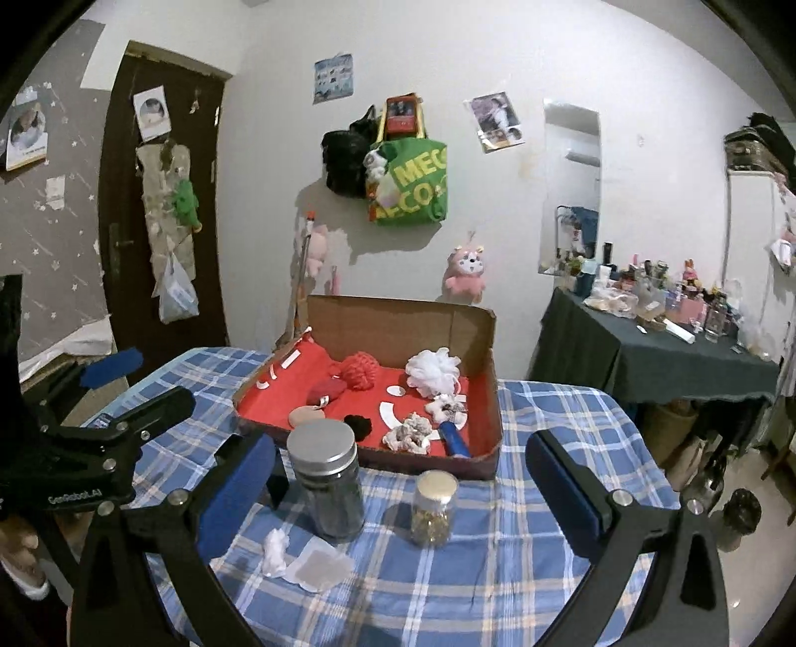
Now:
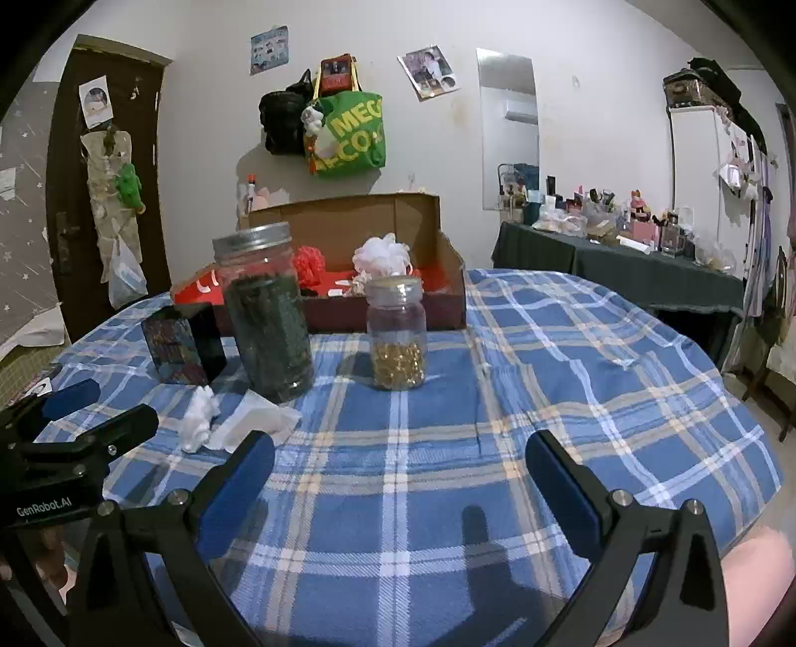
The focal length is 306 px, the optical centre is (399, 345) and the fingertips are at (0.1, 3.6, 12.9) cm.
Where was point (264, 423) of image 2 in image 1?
[327, 566]
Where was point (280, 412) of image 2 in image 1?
[339, 559]
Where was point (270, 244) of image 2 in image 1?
[342, 467]
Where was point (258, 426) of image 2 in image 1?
[322, 569]
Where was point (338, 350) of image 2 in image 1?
[385, 497]
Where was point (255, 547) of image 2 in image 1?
out of view
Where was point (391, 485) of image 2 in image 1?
[409, 625]
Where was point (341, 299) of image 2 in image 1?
[392, 452]
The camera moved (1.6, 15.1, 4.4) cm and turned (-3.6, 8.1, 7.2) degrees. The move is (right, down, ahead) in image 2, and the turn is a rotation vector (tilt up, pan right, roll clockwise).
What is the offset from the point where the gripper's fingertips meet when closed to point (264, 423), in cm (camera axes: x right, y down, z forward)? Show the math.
In image 1: (327, 566)
Lens distortion: too large to triangulate
Estimated depth ≈ 18.4 cm
Right of the camera ≈ -8.9 cm
Down from the camera ≈ 5.2 cm
From the fingertips = (right, down, depth) - fingertips = (-8.9, 5.2, 18.4) - (0.1, 3.6, 12.9) = (-9.0, 1.6, 5.5) cm
Is that point where the fingertips would close? no
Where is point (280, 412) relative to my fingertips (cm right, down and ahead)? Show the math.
In image 1: (339, 559)
Lens distortion: too large to triangulate
Estimated depth ≈ 19.2 cm
Right of the camera ≈ -8.0 cm
Down from the camera ≈ 4.5 cm
From the fingertips = (right, down, depth) - fingertips = (-8.0, 4.5, 19.2) - (0.1, 3.6, 12.9) = (-8.1, 0.9, 6.3) cm
Is that point where the fingertips would close? no
